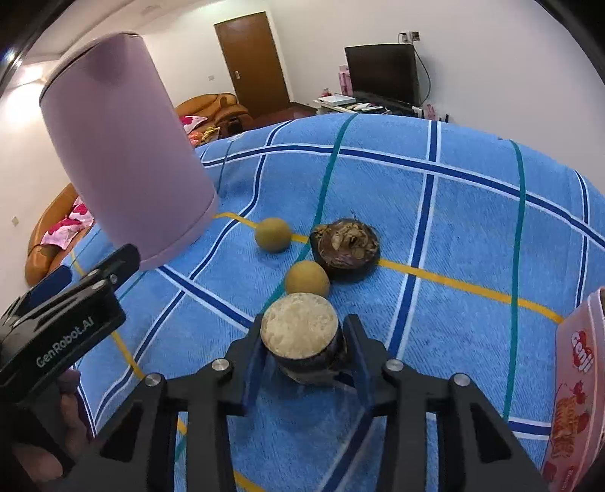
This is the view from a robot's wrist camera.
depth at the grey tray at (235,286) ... Not visible
range to the blue checked cloth at (454,226) ... 136 millimetres
camera range to the small round tan fruit at (306,281) ... 128 millimetres
